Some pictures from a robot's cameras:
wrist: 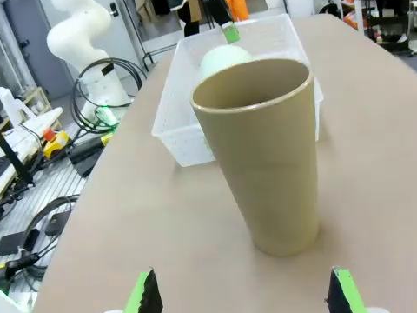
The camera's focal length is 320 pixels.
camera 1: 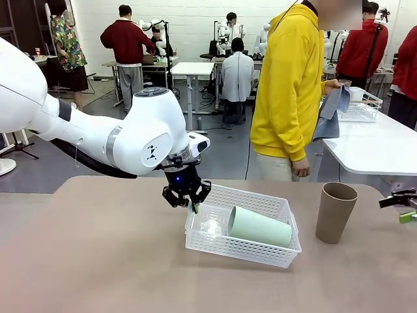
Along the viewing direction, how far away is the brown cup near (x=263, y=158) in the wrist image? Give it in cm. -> 19.9
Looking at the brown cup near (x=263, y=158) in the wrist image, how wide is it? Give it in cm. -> 7.1
